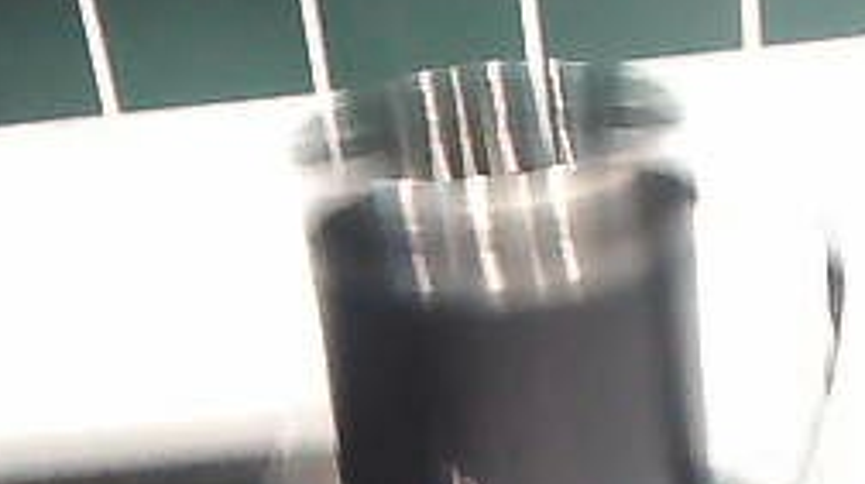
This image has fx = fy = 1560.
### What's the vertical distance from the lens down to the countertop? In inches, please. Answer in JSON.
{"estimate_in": 7.9}

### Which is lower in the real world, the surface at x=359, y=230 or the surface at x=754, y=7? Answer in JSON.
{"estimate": "surface at x=754, y=7"}

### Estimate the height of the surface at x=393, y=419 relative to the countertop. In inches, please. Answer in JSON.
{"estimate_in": 2.3}

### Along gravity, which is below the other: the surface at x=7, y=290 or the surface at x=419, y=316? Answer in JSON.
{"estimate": "surface at x=7, y=290"}

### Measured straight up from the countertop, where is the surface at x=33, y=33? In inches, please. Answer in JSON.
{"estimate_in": 3.5}

